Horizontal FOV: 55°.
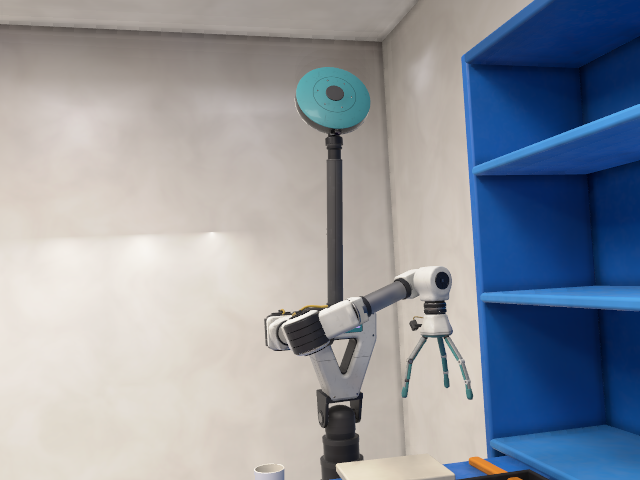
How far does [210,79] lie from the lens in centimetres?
380.9

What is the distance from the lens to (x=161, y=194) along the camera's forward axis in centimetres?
368.9

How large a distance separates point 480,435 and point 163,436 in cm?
181.9

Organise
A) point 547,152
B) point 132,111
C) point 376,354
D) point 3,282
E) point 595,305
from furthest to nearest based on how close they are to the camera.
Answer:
point 376,354 > point 132,111 > point 3,282 > point 547,152 > point 595,305

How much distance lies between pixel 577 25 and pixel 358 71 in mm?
2462

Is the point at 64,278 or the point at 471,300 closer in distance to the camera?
the point at 471,300

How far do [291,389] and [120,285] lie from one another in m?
1.210

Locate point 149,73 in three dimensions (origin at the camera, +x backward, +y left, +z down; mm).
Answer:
(-3721, 1035, -1011)

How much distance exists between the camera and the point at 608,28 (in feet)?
5.646

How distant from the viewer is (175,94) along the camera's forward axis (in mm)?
3750

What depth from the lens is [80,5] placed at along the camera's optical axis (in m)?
3.355

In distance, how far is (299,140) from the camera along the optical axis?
3920 millimetres

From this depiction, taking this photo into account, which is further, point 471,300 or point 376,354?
point 376,354

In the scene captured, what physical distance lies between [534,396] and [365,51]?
2.786 m

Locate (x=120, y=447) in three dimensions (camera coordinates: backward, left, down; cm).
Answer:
(-353.6, 115.1, 119.7)

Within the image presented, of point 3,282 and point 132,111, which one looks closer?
point 3,282

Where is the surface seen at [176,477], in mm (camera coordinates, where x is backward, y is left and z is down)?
(-3599, 843, 1395)

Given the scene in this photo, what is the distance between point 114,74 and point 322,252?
1661 mm

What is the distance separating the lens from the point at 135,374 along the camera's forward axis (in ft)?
11.756

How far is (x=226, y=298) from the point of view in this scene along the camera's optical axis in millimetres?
3740

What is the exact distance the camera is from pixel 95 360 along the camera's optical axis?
353.6cm

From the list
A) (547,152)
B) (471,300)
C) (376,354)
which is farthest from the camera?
(376,354)

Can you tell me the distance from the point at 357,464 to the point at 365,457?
229.4 centimetres
